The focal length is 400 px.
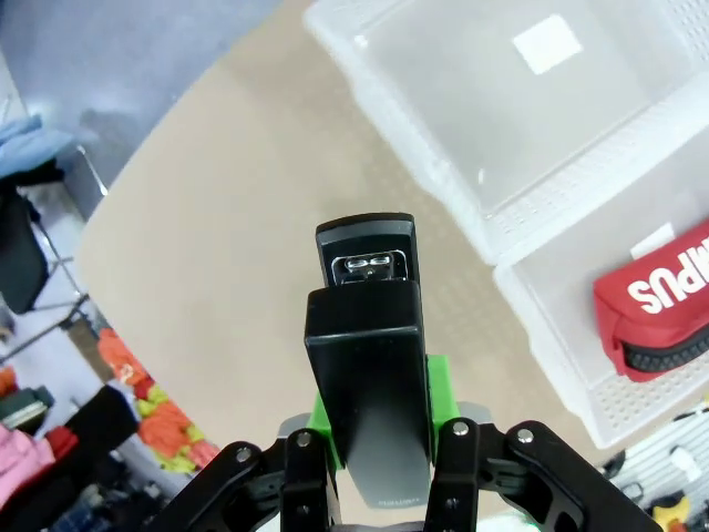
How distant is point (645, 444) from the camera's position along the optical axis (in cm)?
51.6

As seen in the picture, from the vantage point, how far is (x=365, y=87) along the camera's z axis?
0.783ft

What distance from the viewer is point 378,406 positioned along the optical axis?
0.10 m

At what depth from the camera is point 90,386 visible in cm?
185.7

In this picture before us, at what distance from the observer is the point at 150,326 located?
43.0 centimetres

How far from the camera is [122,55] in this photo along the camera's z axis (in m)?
1.26

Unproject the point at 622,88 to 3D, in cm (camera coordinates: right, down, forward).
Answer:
(22.4, -15.5, 26.0)

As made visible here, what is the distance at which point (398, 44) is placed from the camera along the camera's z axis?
0.941 feet

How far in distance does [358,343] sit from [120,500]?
9.439 feet

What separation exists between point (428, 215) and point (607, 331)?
17.8 cm

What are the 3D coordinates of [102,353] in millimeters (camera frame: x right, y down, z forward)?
(-1050, 334, 1422)

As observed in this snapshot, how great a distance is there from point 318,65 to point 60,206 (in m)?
1.79

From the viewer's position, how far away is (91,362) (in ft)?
4.81

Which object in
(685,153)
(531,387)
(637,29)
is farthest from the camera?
(531,387)

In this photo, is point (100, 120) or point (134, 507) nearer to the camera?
point (100, 120)

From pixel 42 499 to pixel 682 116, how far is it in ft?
4.92

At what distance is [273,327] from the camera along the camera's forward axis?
0.40 m

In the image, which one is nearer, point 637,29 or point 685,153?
point 637,29

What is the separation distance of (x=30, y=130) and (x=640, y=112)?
179.3cm

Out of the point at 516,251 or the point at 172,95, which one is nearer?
the point at 516,251

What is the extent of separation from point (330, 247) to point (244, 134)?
258mm

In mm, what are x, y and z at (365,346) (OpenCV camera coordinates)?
(2, 17, 92)

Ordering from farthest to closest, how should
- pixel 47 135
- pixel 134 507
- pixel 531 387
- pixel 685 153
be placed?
pixel 134 507
pixel 47 135
pixel 531 387
pixel 685 153
